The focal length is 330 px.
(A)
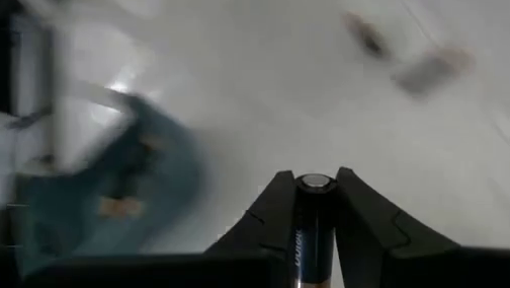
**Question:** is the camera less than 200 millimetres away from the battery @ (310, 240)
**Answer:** yes

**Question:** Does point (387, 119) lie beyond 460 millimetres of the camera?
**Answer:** no

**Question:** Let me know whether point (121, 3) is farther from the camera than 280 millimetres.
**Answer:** yes

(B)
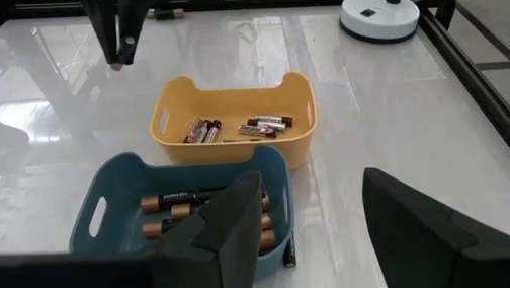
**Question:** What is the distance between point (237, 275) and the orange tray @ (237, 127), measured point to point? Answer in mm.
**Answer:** around 310 millimetres

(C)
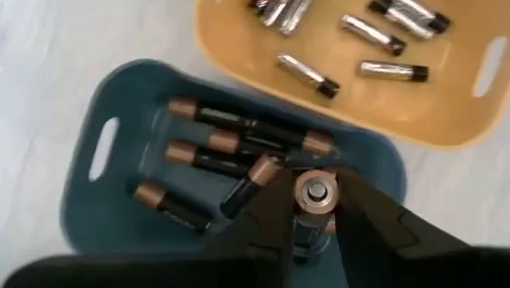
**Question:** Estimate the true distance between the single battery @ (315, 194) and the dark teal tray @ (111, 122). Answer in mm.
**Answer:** around 133 millimetres

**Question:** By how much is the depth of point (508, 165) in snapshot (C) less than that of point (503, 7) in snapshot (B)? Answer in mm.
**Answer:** 2078 millimetres

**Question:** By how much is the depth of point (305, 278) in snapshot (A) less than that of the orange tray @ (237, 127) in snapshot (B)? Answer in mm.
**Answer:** 278 millimetres

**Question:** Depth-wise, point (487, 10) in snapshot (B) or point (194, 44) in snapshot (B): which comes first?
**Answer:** point (194, 44) in snapshot (B)

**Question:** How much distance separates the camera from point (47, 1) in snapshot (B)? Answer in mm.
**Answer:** around 627 millimetres

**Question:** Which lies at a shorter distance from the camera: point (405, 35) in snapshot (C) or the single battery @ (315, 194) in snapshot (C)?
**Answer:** the single battery @ (315, 194) in snapshot (C)

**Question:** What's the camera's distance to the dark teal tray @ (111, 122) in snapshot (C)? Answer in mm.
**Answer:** around 184 millimetres

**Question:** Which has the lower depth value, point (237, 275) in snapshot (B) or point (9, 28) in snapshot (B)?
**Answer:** point (237, 275) in snapshot (B)

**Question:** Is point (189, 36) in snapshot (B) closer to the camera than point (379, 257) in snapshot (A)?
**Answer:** no

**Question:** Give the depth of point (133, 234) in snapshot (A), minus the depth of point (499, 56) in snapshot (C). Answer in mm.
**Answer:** 95 millimetres

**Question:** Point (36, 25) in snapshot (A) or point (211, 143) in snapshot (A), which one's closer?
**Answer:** point (211, 143) in snapshot (A)

